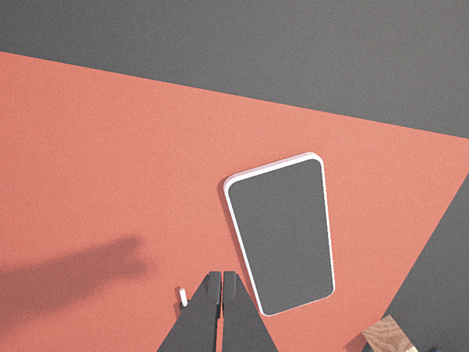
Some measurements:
- Is the gripper going to be short of the block located at <387, 337> even after moving 40 millimetres in the direction it points? (yes/no)
= yes
- Is the gripper going to be short of the surface at <311, 255> even after moving 200 millimetres in the direction it points? (yes/no)
= no
- Is the gripper going to be short of the phone located at <284, 231> even after moving 40 millimetres in the direction it points? (yes/no)
= yes
- Is the gripper going to be short of the surface at <68, 264> even after moving 20 millimetres in the direction it points? (yes/no)
= yes
